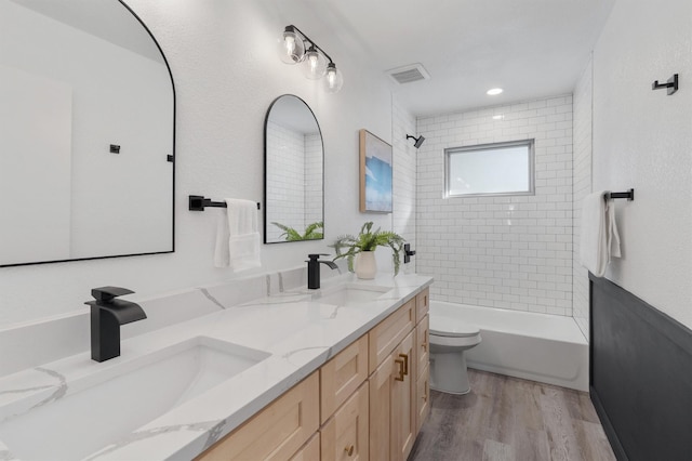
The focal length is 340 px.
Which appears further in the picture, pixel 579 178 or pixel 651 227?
pixel 579 178

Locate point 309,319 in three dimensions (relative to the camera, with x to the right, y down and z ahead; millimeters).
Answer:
(-124, 306, 1161)

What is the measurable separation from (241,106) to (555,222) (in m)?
3.06

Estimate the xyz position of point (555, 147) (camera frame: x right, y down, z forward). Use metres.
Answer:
(1.99, -0.79, 3.21)

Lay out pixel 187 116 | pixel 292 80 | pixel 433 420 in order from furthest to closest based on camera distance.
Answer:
pixel 433 420, pixel 292 80, pixel 187 116

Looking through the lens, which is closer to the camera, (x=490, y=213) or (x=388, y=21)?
(x=388, y=21)

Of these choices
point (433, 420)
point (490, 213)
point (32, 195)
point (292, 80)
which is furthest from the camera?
point (490, 213)

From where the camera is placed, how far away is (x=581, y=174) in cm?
283

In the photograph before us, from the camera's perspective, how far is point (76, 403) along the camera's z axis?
71 centimetres

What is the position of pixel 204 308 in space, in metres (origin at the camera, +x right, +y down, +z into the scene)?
(-0.51, 0.28, 1.21)

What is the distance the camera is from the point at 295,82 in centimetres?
178

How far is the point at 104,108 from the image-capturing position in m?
0.97

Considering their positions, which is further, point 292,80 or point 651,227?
point 292,80

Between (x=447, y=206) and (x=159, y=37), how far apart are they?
10.2 feet

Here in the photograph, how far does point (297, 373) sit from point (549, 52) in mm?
2738

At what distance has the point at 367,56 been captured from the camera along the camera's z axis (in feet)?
8.00

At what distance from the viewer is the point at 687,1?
1.13 metres

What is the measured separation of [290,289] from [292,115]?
2.90ft

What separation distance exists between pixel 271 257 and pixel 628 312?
175 cm

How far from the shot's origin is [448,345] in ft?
7.98

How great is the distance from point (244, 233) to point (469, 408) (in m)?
1.96

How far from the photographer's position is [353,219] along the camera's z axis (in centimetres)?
237

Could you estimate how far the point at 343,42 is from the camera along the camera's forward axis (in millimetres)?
2211
